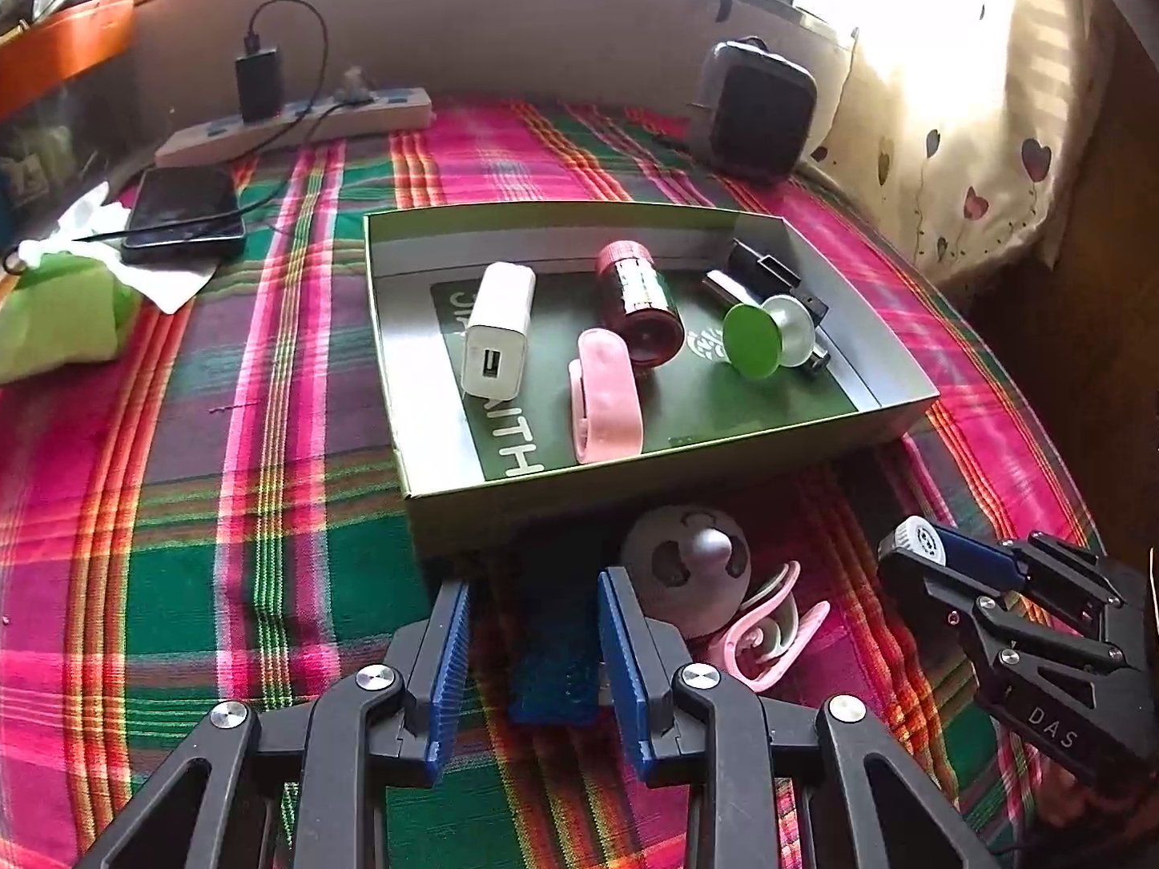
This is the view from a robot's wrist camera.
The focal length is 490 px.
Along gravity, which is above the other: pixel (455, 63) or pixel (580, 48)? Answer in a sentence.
Pixel (580, 48) is higher.
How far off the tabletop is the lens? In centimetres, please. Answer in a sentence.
It's 13.6 cm up.
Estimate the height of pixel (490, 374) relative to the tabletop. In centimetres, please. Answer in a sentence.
Its height is 1.5 cm.
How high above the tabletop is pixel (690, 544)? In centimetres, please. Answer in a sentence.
Its height is 2.3 cm.
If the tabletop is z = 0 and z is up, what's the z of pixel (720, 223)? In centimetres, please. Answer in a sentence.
Its height is 2.8 cm.
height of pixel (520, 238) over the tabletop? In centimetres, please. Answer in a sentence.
It's 1.8 cm up.
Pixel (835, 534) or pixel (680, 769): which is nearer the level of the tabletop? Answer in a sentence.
Pixel (835, 534) is lower.
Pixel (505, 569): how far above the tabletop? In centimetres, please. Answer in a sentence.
It's 0.0 cm up.
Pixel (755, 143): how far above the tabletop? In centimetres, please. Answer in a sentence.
Its height is 3.9 cm.
